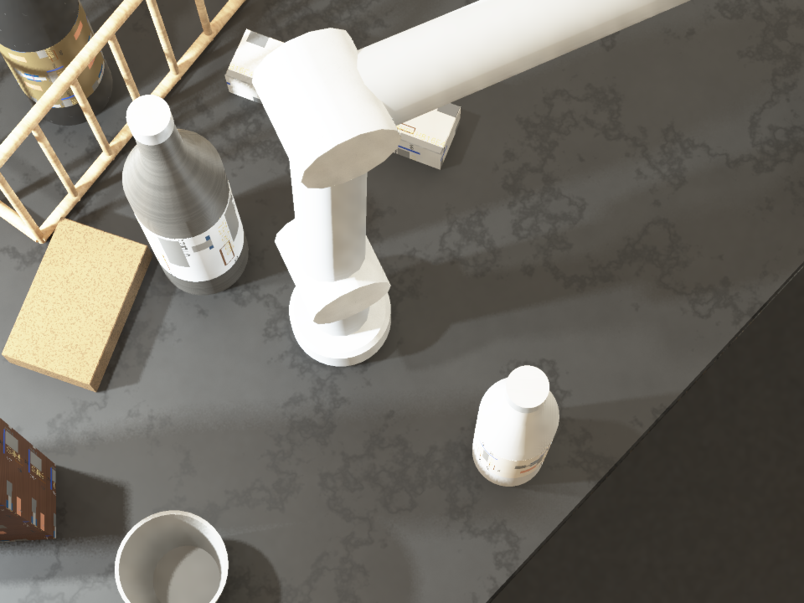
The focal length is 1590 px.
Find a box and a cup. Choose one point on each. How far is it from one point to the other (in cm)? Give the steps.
Box: pixel (78, 304), depth ≈ 132.3 cm
Cup: pixel (172, 560), depth ≈ 128.8 cm
Difference in the image plane ≈ 22.4 cm
Depth difference = 132.3 - 128.8 = 3.5 cm
Distance = √(difference in the image plane² + depth difference²) = √(22.4² + 3.5²) = 22.7 cm
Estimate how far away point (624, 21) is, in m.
0.971
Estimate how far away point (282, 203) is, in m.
1.378
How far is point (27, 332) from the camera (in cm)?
131.6
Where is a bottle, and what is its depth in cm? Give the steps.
Location: (515, 427)
Edges: (478, 413), (553, 438)
Apparent size = √((553 - 478)² + (438 - 413)²) = 79 px
Actual size ≈ 5.8 cm
Depth = focal length × actual size / apparent size = 1590 × 5.8 / 79 = 116.7 cm
